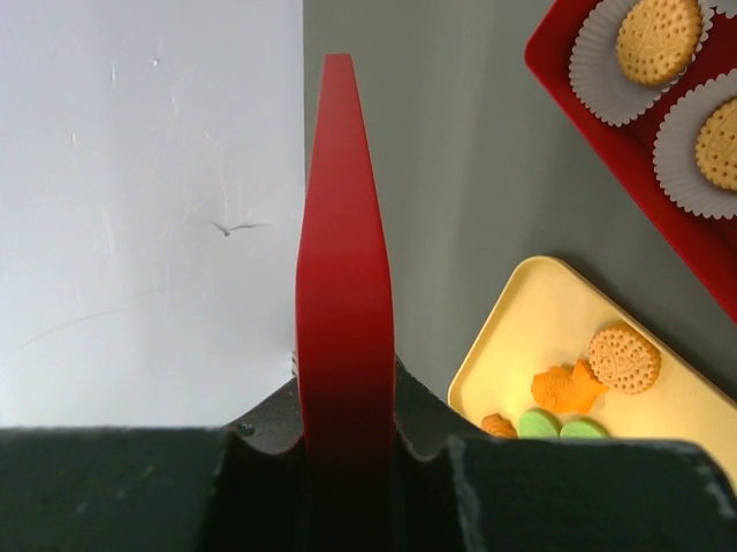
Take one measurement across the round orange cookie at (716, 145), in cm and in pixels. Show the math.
Real span ≈ 4.0 cm
Endpoints: (716, 109), (716, 185)
Apparent span = 185 - 109 = 76 px
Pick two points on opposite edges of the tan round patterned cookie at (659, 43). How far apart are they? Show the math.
Real span ≈ 4.5 cm
Endpoints: (616, 43), (697, 43)
Apparent span = 697 - 616 = 81 px
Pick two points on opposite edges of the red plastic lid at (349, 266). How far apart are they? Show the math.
Real span ≈ 1.3 cm
Endpoints: (297, 269), (387, 265)
Apparent span = sqrt((387 - 297)^2 + (269 - 265)^2) = 90 px
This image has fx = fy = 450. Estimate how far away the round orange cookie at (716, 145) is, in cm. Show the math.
Depth = focal length * real span / apparent span = 450 * 4.0 / 76 = 23.7 cm
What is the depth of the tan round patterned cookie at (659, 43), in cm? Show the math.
Depth = focal length * real span / apparent span = 450 * 4.5 / 81 = 25.0 cm
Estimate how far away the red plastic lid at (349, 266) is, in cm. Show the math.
Depth = focal length * real span / apparent span = 450 * 1.3 / 90 = 6.5 cm
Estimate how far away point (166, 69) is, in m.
0.631
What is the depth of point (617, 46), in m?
0.275
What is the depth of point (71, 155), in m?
0.607
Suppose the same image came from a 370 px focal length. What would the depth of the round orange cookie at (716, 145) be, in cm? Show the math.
Depth = focal length * real span / apparent span = 370 * 4.0 / 76 = 19.5 cm
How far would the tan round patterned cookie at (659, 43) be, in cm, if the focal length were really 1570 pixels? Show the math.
Depth = focal length * real span / apparent span = 1570 * 4.5 / 81 = 87.2 cm
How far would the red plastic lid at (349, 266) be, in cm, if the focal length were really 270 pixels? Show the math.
Depth = focal length * real span / apparent span = 270 * 1.3 / 90 = 3.9 cm
